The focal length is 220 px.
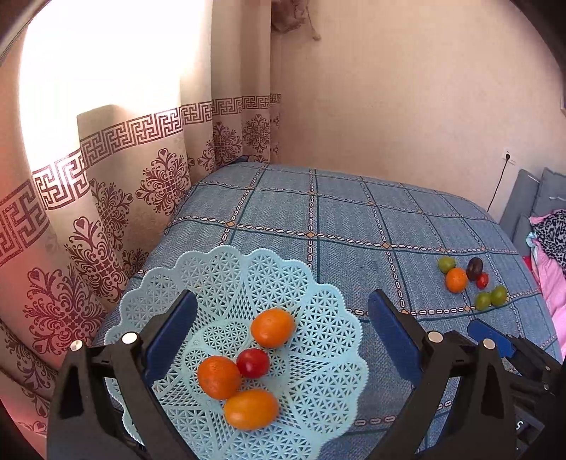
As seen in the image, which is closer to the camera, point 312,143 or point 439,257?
point 439,257

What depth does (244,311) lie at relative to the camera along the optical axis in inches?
8.78

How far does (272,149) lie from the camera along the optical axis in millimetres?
1122

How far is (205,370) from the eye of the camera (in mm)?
141

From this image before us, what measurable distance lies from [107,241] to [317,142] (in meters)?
1.09

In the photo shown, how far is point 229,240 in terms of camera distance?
0.32m

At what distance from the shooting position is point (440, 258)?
287mm

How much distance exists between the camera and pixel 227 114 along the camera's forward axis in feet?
1.78

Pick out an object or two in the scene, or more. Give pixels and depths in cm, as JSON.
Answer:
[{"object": "patterned curtain", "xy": [106, 219], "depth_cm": 29.1}, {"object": "red tomato", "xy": [252, 362], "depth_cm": 15.9}, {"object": "pale blue lattice basket", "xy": [329, 311], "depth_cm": 19.1}]

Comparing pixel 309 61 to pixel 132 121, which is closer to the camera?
pixel 132 121

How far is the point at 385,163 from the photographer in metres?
1.07

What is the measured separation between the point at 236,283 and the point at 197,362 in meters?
0.10

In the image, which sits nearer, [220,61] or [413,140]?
[220,61]

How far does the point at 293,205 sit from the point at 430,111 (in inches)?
42.73

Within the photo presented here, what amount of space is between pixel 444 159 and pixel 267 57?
108.3cm

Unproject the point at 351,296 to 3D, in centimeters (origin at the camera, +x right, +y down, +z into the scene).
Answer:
(8.6, 7.9, 24.7)

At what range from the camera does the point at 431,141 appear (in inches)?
36.47

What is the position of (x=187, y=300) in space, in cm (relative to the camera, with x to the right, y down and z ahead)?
(-4.7, 3.5, 10.0)
